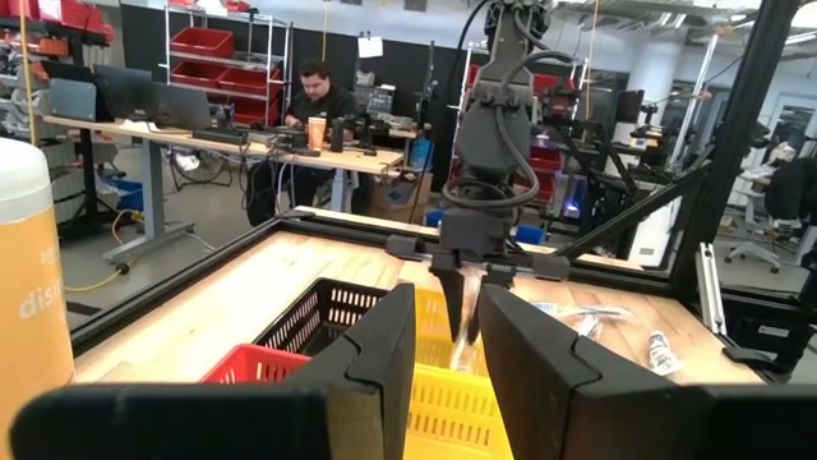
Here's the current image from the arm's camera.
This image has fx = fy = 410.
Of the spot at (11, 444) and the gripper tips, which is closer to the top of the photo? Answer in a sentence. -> The gripper tips are nearer the top of the photo than the spot at (11, 444).
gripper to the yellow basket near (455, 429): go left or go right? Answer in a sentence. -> Measured against the claw, the yellow basket near (455, 429) lies right.
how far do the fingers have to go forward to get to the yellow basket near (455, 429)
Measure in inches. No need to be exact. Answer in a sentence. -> Only counting the approach direction, the yellow basket near (455, 429) is forward of the fingertip plane by 6 inches.
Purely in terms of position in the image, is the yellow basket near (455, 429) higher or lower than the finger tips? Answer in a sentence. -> The yellow basket near (455, 429) is lower in the image.
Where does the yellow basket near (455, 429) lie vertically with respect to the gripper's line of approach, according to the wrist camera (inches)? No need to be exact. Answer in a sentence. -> In the gripper frame, the vertical correction needed to align with the yellow basket near (455, 429) is 8 inches down.
